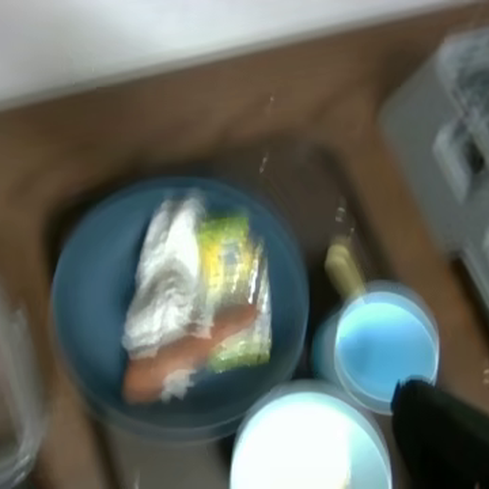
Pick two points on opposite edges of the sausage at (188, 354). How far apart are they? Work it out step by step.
Physical size: about 12.1 cm
Edge pixels: (123, 391), (254, 319)
Size in the image = sqrt((254 - 123)^2 + (391 - 319)^2) = 149 px
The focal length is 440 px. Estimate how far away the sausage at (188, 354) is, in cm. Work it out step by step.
Depth = focal length * physical size / size in the image = 440 * 12.1 / 149 = 35.7 cm
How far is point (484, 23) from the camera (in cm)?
52.4
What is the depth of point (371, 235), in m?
0.432
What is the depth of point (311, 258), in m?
0.419
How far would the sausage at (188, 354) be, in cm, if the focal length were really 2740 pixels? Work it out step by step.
Depth = focal length * physical size / size in the image = 2740 * 12.1 / 149 = 222.5 cm
